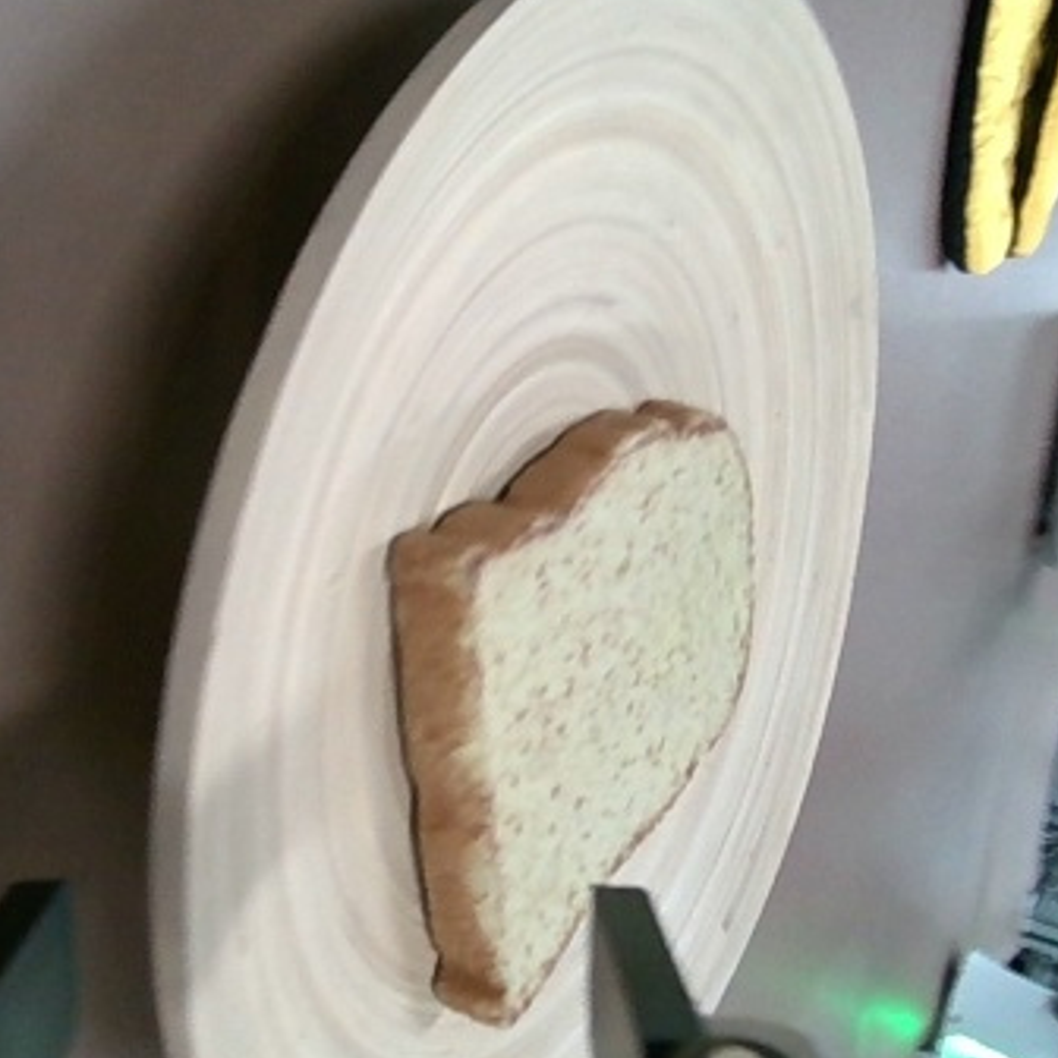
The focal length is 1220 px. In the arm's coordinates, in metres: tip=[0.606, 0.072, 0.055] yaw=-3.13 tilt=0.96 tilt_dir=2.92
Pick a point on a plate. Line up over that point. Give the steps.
Plate: at (602, 209)
Where the gripper would land: (201, 926)
Error right in the picture ~ 0.148 m
Error up in the picture ~ 0.096 m
Picture right, in the arm's axes = (cos(yaw), sin(yaw)) = (cos(-3.13), sin(-3.13)) = (-1.000, -0.012)
Picture up, in the arm's axes = (-sin(yaw), cos(yaw)) = (0.012, -1.000)
Move = error right * picture right + error up * picture up = 0.148 * (-1.000, -0.012) + 0.096 * (0.012, -1.000) = (-0.147, -0.098) m
Target = tip + move = (0.606, 0.072) + (-0.147, -0.098) = (0.459, -0.026) m
Distance to move = sqrt((-0.147)**2 + (-0.098)**2) = 0.177 m
Already lined up (within 0.02 m)? 0.177 >= 0.02, so no
